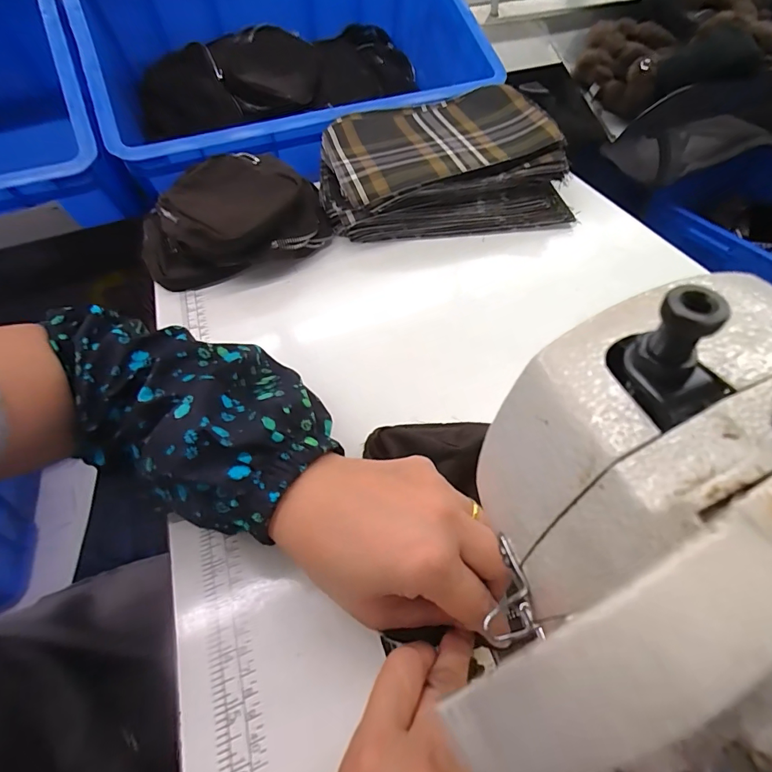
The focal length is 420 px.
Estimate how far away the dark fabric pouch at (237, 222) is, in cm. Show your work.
Edges: (141, 245), (318, 190)
Physical size ≈ 20.7 cm
Size in the image = √((318 − 141)² + (245 − 190)²) = 185 px
Depth = focal length × physical size / size in the image = 420 × 20.7 / 185 = 47.0 cm
